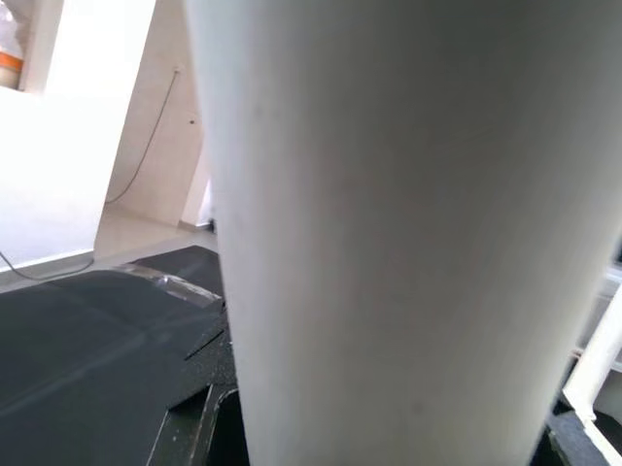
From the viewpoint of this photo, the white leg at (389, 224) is 4.3 centimetres away.
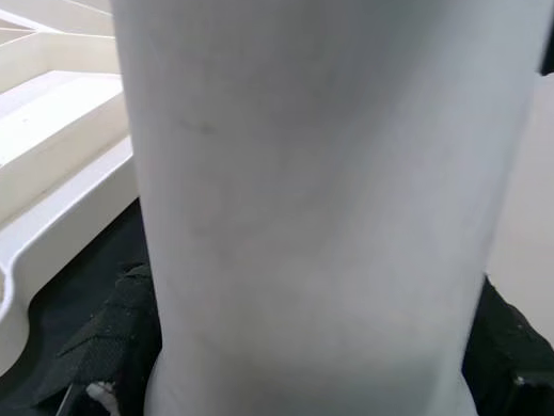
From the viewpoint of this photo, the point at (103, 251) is 24.0 centimetres away.
